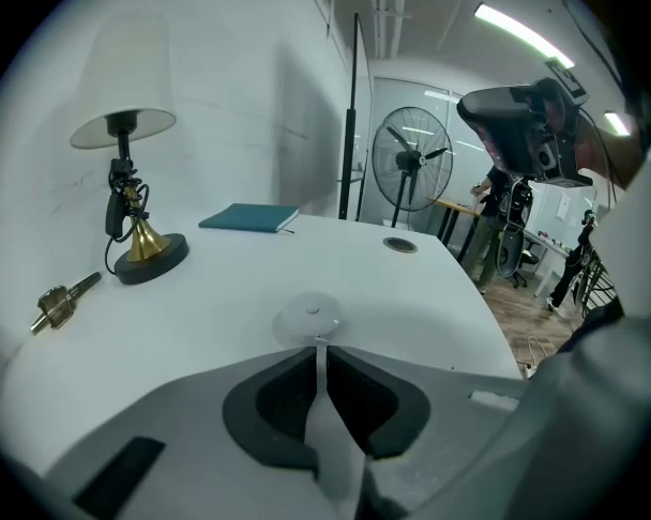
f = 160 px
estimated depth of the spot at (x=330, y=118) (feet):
3.8
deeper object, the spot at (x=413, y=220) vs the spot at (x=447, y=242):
spot at (x=413, y=220)
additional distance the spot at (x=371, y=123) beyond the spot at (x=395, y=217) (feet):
1.9
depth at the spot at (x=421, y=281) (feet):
0.7
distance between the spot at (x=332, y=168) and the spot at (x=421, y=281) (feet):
5.3
